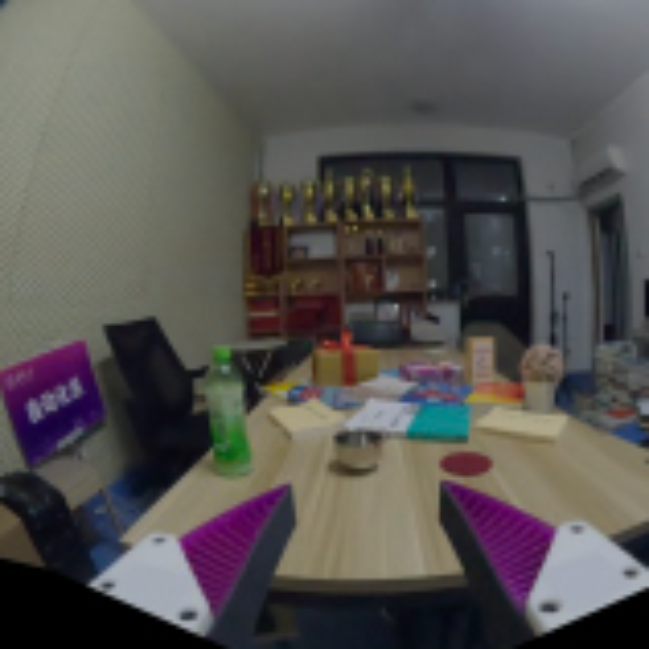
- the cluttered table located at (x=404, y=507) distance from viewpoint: 1.4 ft
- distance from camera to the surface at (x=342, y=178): 12.3 ft
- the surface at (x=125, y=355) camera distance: 4.7 ft
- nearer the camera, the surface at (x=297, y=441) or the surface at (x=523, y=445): the surface at (x=523, y=445)
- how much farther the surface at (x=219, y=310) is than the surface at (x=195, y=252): 1.5 ft
